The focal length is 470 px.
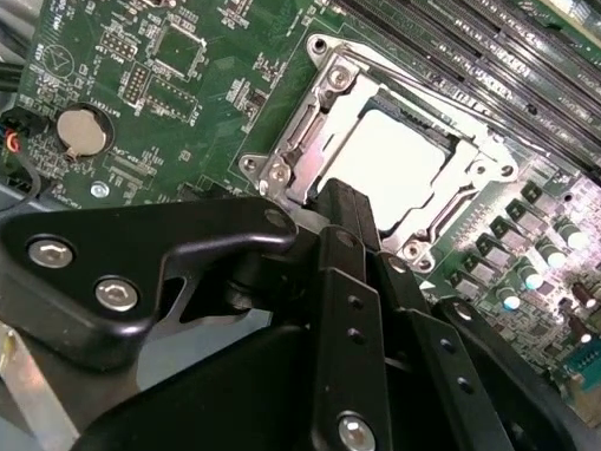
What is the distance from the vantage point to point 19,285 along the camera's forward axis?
6.7 centimetres

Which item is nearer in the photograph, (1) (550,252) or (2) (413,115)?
(2) (413,115)

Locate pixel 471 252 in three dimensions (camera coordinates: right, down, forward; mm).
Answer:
(80, 12, 217)

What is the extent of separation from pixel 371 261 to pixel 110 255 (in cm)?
6.7

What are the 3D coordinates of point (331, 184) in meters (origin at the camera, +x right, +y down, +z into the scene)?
(0.010, -0.013, 0.153)

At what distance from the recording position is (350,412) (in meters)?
0.07

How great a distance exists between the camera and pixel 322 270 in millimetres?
99

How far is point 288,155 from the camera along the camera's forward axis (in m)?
0.19

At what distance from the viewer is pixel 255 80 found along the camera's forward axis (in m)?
0.19

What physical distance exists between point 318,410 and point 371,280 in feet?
0.19

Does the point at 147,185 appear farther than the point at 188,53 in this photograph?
Yes

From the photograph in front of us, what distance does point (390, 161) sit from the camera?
0.623 ft

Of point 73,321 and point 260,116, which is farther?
point 260,116

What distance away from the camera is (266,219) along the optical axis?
0.364 feet

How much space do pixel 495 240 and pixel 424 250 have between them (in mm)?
33

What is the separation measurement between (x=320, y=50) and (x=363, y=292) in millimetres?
116

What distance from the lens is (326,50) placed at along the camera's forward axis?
179mm

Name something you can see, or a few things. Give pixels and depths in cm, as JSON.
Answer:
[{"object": "cpu", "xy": [385, 159], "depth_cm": 19.0}]
